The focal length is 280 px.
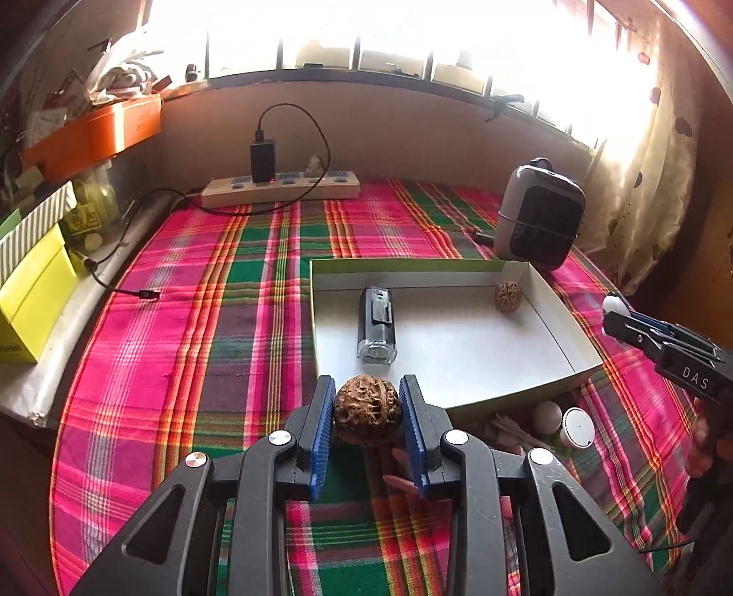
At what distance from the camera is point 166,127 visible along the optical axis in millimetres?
339

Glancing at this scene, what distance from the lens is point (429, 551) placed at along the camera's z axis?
11.7cm

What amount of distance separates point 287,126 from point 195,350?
430mm

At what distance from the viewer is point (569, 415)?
0.15 m

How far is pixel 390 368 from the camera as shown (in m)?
0.21

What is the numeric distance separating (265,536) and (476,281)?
0.958ft

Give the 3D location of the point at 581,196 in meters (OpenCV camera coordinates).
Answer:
(0.278, -0.149, 0.263)

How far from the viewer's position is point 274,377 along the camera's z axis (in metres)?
0.19

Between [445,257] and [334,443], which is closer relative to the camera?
[334,443]

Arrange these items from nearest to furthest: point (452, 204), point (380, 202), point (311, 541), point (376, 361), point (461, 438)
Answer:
point (461, 438) → point (311, 541) → point (376, 361) → point (380, 202) → point (452, 204)

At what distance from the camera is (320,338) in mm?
221

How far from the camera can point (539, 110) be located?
0.45 metres

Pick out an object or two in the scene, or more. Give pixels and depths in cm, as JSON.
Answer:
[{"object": "pale ball", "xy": [547, 416], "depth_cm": 16.6}, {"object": "power strip", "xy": [278, 188], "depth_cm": 38.9}, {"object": "shallow green-sided box", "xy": [541, 393], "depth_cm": 17.6}, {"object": "white round cap", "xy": [578, 427], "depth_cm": 14.7}, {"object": "black flashlight", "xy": [377, 322], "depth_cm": 20.9}, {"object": "brown walnut", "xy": [366, 408], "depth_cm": 10.3}]

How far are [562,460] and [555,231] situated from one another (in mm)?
275

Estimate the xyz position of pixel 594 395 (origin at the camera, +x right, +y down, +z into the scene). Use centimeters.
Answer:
(22.5, 8.2, 20.1)

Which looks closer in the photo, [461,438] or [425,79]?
[461,438]

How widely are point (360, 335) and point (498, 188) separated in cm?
57.2

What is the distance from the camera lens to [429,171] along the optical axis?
53.1 cm
